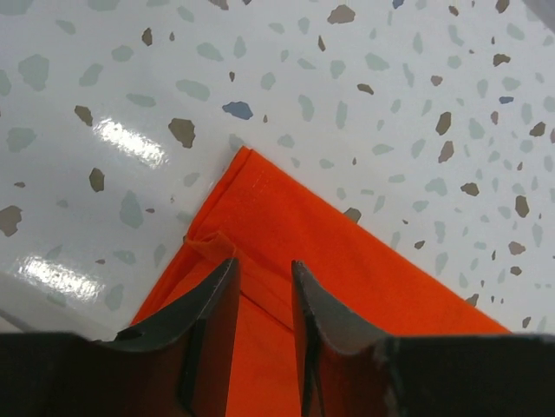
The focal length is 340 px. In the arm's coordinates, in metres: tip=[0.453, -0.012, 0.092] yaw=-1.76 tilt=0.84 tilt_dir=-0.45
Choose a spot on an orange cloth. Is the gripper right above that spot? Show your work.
Orange cloth: at (258, 217)
Where the gripper would land: (237, 245)
Offset right in the picture ≈ 0.014 m
Offset up in the picture ≈ 0.018 m
Picture right, in the arm's axes = (cos(yaw), sin(yaw)) = (cos(-1.76), sin(-1.76)) = (-0.188, -0.982)
Picture up, in the arm's axes = (-sin(yaw), cos(yaw)) = (0.982, -0.188)
Move = offset right × picture right + offset up × picture up = 0.014 × (-0.188, -0.982) + 0.018 × (0.982, -0.188) = (0.015, -0.017) m
Target = tip + move = (0.453, -0.012) + (0.015, -0.017) = (0.468, -0.029) m
Distance to move = √(0.015² + (-0.017)²) = 0.023 m
Lined up (within 0.02 m)? 0.023 ≥ 0.02, so no
